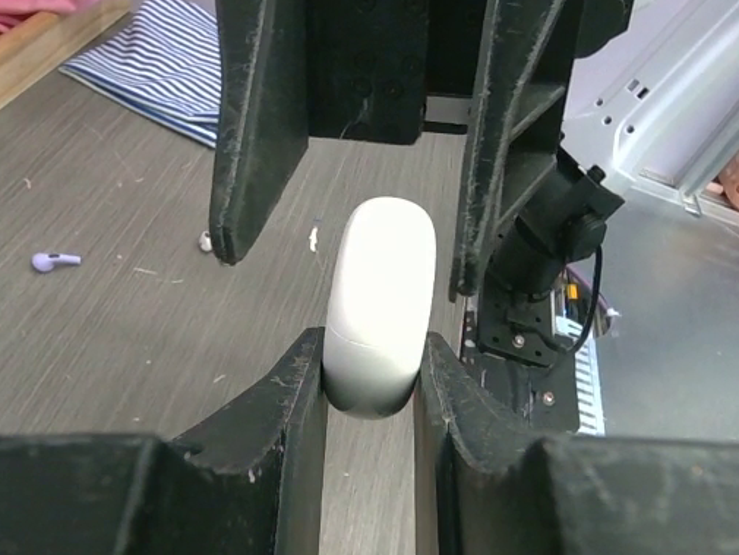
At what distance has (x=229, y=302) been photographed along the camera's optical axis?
460mm

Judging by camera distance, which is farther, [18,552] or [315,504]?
[315,504]

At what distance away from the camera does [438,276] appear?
54.6cm

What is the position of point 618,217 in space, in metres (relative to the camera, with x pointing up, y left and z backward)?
(0.074, -0.307, -0.702)

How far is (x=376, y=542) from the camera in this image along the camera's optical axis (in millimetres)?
366

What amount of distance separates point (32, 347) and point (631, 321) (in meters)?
0.53

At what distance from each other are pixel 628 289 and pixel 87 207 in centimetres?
53.9

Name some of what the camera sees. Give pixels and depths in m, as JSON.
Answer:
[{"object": "white charging case", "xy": [378, 305], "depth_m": 0.109}]

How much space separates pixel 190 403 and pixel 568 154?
0.34m

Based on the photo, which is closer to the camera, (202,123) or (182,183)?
(182,183)

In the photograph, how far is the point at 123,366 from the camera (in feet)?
1.31

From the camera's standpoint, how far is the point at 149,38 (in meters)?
0.64

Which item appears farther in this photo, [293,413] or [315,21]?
[315,21]

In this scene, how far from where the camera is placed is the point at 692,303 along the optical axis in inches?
24.70

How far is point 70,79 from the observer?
59.1 centimetres

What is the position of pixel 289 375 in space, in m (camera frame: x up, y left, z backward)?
(-0.019, 0.015, -0.108)

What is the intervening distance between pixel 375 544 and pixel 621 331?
33.6 cm

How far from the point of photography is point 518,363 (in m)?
0.50
